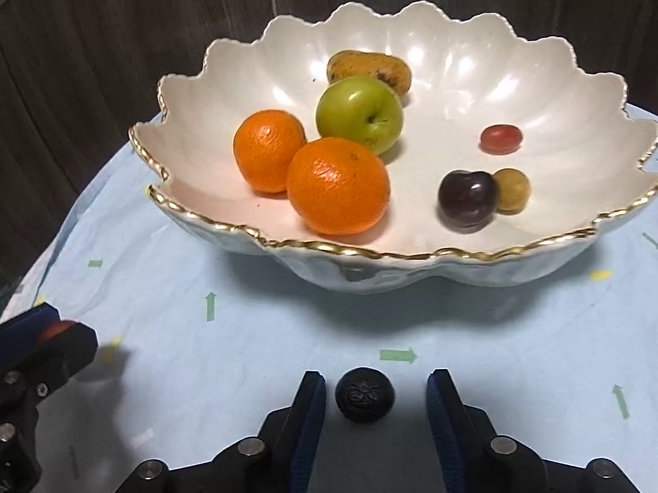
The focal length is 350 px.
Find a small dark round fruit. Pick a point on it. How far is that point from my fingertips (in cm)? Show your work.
Where the fingertips would meet: at (378, 385), depth ≈ 12.9 cm
Small dark round fruit: at (365, 397), depth ≈ 11.9 cm
Forward = object depth - fingertip depth = 11.9 - 12.9 = -1.0 cm
Right of the fingertips ≈ -0.5 cm
Down from the fingertips ≈ 0.2 cm
Straight-line distance = √(forward² + right² + down²) = √((-1.0)² + (-0.5)² + 0.2²) = 1.1 cm
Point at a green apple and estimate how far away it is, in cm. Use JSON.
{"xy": [360, 114], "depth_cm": 16.0}
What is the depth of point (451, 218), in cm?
15.6
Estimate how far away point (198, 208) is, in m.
0.119
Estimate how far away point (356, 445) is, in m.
0.118
